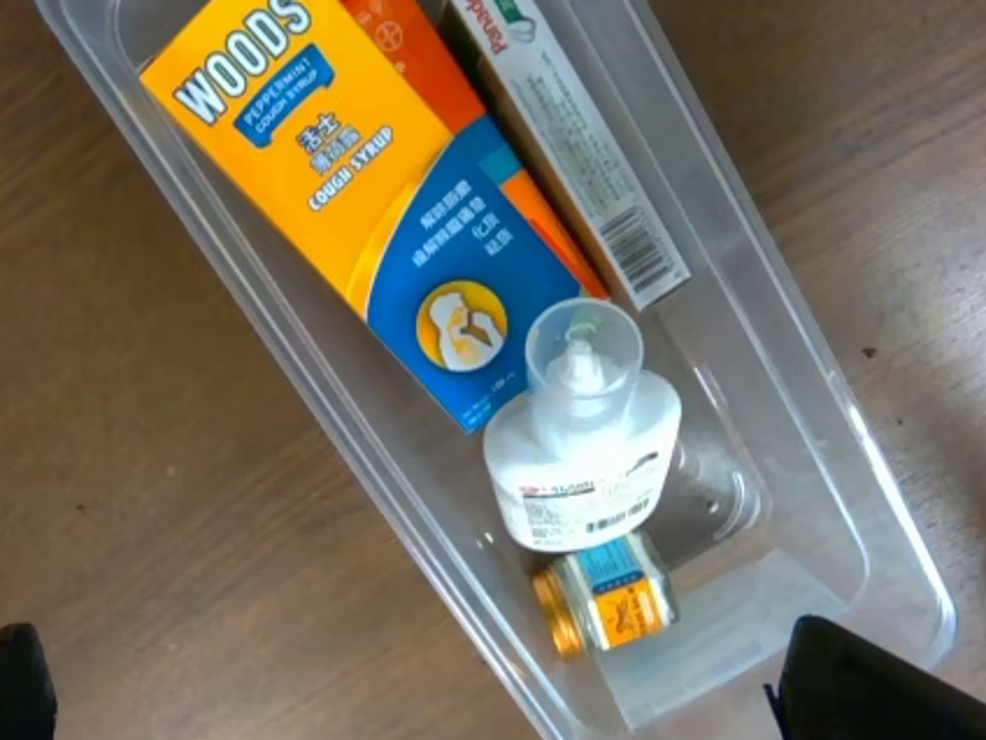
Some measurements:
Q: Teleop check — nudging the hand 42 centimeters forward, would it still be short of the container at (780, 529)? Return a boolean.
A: False
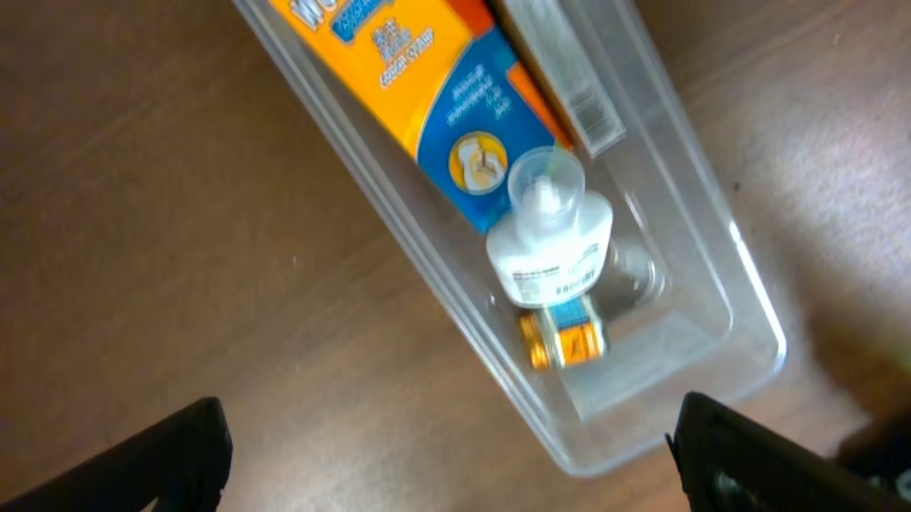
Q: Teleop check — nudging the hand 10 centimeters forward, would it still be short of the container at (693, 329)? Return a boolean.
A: True
